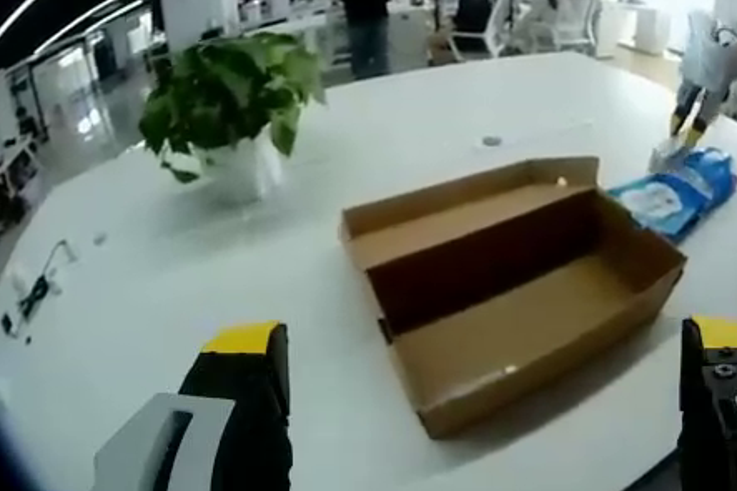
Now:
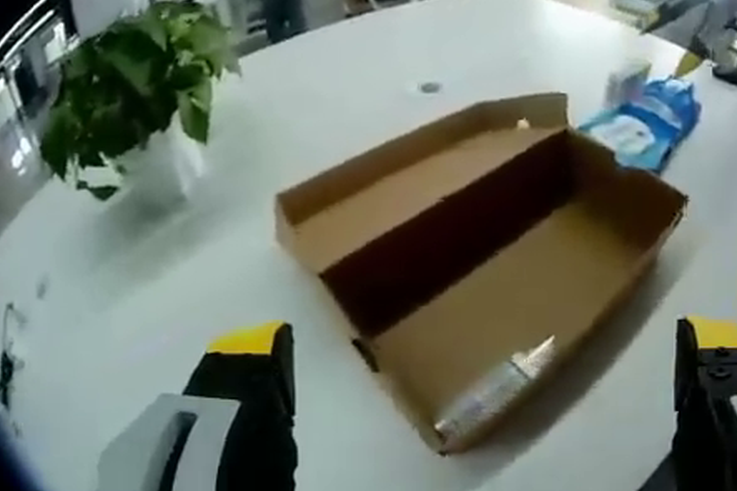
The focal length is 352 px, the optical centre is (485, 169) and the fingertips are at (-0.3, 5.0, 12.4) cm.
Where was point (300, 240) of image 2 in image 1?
[355, 246]
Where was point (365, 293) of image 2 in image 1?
[400, 295]
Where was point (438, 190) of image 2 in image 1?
[475, 224]
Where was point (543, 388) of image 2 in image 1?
[527, 399]
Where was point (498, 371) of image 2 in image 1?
[490, 373]
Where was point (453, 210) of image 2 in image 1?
[486, 242]
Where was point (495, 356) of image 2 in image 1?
[492, 365]
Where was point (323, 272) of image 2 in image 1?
[371, 269]
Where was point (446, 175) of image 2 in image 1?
[486, 214]
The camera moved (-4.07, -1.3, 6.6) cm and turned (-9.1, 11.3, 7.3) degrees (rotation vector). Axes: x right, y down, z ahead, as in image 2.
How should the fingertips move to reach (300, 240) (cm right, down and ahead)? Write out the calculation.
Match in image 1: (355, 246)
Lens distortion: significant, but it mostly cancels in the depth
Without the rotation = (355, 246) rotated by (9.1, -11.3, -7.3) degrees = (282, 215)
Shift in y = 215 - 240 = -25 px
Pixels from centre = 215 - 169 = 46 px
Depth = (focal length * move down - pixels from centre * move ahead) / shift = (352 * (-1.3) - 46 * 6.6) / (-25) = (-457.6 - 303.6) / (-25) = -761.2 / (-25) = 30.4 cm
Right of the camera ~ -18.0 cm
Down from the camera ~ 6.9 cm
From the fingertips = (right, down, depth) - fingertips = (-18.0, 6.9, 30.4) - (-0.3, 5.0, 12.4) = (-17.7, 1.9, 18.0) cm
Between the fingers? no
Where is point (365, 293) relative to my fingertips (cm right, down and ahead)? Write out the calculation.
Match in image 1: (400, 295)
Lens distortion: significant, but it mostly cancels in the depth
Without the rotation = (400, 295) rotated by (9.1, -11.3, -7.3) degrees = (342, 255)
Shift in y = 255 - 293 = -38 px
Pixels from centre = 255 - 169 = 86 px
Depth = (focal length * move down - pixels from centre * move ahead) / shift = (352 * (-1.3) - 86 * 6.6) / (-38) = (-457.6 - 567.6) / (-38) = -1025.2 / (-38) = 27.0 cm
Right of the camera ~ -10.1 cm
Down from the camera ~ 10.4 cm
From the fingertips = (right, down, depth) - fingertips = (-10.1, 10.4, 27.0) - (-0.3, 5.0, 12.4) = (-9.8, 5.4, 14.6) cm
Between the fingers? no
